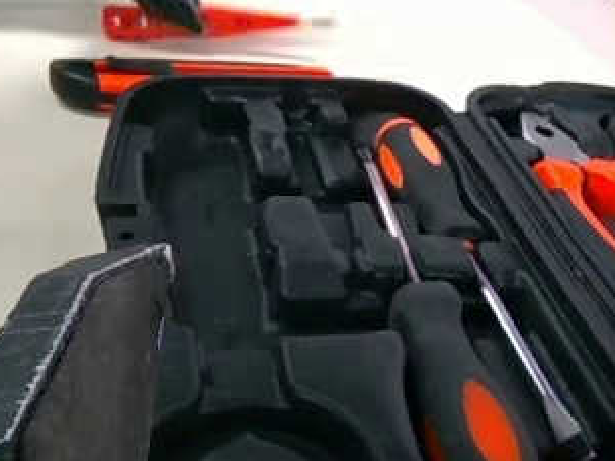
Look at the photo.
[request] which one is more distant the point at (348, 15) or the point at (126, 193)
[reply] point at (348, 15)
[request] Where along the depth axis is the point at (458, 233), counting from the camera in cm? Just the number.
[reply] 27.7
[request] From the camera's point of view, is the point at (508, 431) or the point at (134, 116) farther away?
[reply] point at (134, 116)
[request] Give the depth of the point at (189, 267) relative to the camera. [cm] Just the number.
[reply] 26.3
